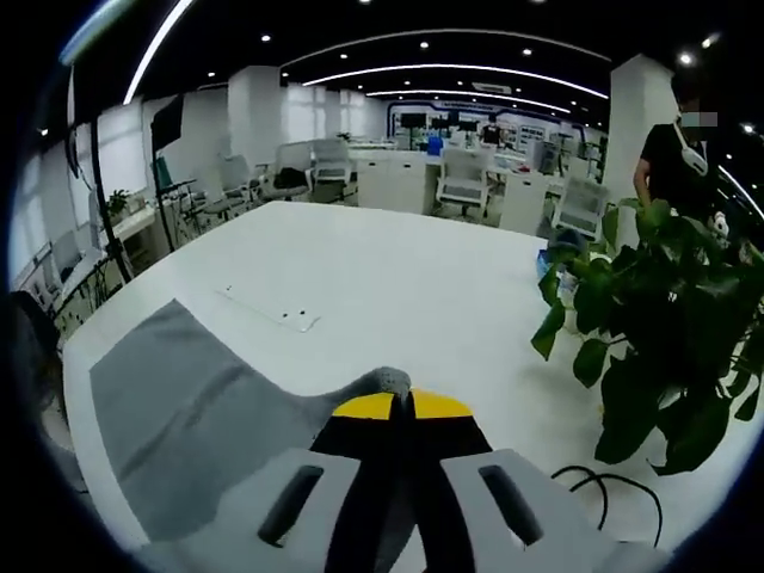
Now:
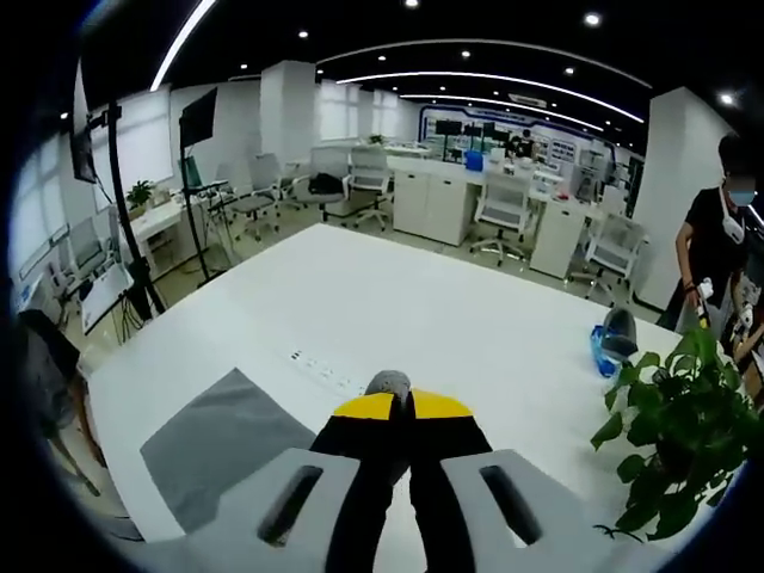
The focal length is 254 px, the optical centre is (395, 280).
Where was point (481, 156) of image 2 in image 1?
[441, 140]
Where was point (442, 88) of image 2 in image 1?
[406, 83]
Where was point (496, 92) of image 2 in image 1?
[459, 82]
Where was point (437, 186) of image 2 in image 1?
[397, 171]
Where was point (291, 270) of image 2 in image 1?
[241, 233]
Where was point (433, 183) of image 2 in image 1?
[393, 168]
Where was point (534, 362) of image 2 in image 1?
[464, 280]
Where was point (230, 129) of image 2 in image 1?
[201, 136]
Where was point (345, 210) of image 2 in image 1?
hidden
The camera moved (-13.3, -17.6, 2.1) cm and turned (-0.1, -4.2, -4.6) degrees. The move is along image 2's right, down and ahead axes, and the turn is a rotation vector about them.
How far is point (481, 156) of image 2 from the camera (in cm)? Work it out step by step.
In image 1: (441, 140)
Lens distortion: too large to triangulate
Estimated depth ≈ 287.2 cm
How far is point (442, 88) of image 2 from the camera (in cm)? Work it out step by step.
In image 1: (406, 83)
Lens distortion: too large to triangulate
Estimated depth ≈ 516.0 cm
